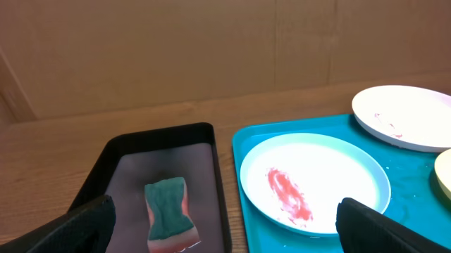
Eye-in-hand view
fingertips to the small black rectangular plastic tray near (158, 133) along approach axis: 29.2cm
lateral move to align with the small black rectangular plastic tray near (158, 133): 12.1cm left
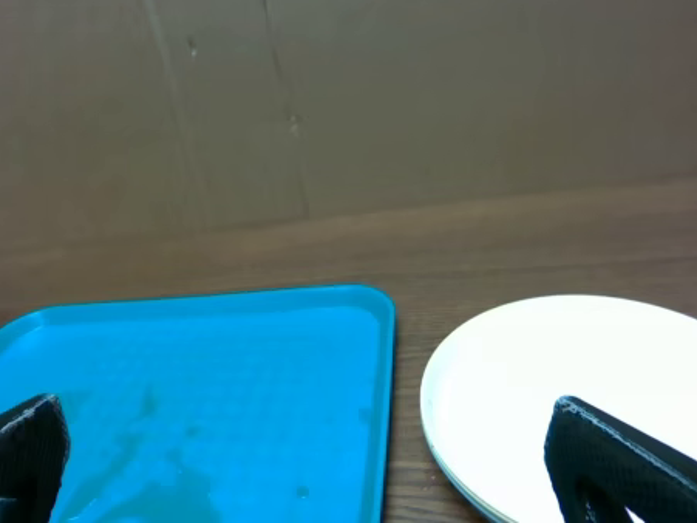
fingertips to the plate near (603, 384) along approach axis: 17.5cm
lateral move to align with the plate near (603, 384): 18.5cm right
